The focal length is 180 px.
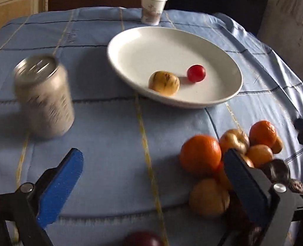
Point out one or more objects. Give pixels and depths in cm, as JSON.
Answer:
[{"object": "small red fruit", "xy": [196, 74], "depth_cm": 29.4}, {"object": "silver can", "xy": [44, 98], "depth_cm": 15.5}, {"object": "paper cup", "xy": [153, 9], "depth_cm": 42.6}, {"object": "white plate", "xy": [156, 48], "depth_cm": 36.8}, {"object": "yellow-brown fruit", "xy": [164, 83], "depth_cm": 23.7}]

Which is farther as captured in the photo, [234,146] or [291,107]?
[291,107]

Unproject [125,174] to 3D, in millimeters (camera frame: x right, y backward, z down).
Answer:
(-29, -200, 59)

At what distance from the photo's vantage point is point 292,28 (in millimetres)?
1050

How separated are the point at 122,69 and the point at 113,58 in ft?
0.075

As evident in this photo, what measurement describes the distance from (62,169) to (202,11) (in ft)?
4.751

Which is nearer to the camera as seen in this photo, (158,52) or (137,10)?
(158,52)

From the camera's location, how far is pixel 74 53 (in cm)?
32.6

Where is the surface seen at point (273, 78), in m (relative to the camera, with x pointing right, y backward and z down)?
(0.310, -0.375, -0.104)

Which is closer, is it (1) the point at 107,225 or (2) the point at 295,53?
(1) the point at 107,225

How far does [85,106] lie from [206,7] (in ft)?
4.376

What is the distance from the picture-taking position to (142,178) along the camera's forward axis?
20.0cm

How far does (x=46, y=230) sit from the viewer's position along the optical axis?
14.0cm

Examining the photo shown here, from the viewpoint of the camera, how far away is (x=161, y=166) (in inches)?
8.36

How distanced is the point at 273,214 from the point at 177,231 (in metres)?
0.139

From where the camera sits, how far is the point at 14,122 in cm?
20.5

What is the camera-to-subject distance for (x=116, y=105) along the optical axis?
0.259 m

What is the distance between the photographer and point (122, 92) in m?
0.278
